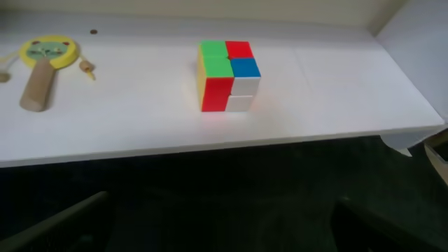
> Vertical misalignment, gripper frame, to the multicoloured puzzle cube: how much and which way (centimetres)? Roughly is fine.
2 centimetres up in the wrist view.
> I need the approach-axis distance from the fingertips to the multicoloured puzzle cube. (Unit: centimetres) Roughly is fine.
12 centimetres from the fingertips.
